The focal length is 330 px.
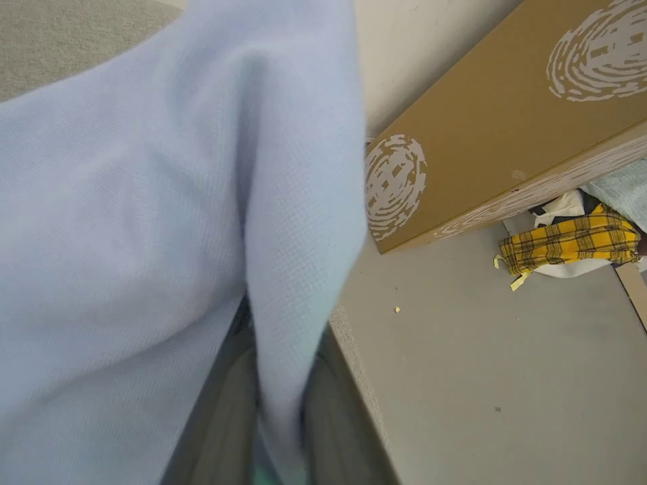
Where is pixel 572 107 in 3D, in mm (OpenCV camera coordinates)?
(369, -201, 531)

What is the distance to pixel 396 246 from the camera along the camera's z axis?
0.82 meters

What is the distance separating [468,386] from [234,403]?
962mm

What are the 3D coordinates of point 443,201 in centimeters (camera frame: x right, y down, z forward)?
(24.1, -8.3, 71.2)

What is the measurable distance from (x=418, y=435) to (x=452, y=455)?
0.12 m

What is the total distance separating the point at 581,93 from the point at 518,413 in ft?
2.65

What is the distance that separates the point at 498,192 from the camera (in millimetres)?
634

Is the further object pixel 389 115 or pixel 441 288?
pixel 441 288

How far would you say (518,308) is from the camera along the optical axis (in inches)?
44.04

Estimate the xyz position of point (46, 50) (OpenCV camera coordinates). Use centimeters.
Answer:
(-18.7, -13.1, 19.7)

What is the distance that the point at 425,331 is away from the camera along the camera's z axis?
0.88 meters

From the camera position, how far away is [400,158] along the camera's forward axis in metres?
0.76

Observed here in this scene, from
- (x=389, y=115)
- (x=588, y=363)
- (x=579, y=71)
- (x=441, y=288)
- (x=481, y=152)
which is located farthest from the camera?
(x=588, y=363)

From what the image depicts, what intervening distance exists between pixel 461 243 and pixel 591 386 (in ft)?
2.16

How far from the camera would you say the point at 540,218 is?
115.0 centimetres

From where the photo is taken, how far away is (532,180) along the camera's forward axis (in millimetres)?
597

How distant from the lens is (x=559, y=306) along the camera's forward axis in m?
1.26

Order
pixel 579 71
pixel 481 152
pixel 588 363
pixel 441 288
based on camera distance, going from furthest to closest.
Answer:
pixel 588 363 → pixel 441 288 → pixel 481 152 → pixel 579 71

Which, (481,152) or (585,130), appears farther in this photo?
(481,152)

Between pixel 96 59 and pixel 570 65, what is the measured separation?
62.0 centimetres

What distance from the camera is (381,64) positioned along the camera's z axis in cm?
62.6

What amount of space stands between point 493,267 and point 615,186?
17.07 inches

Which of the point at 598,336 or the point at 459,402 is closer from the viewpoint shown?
the point at 459,402
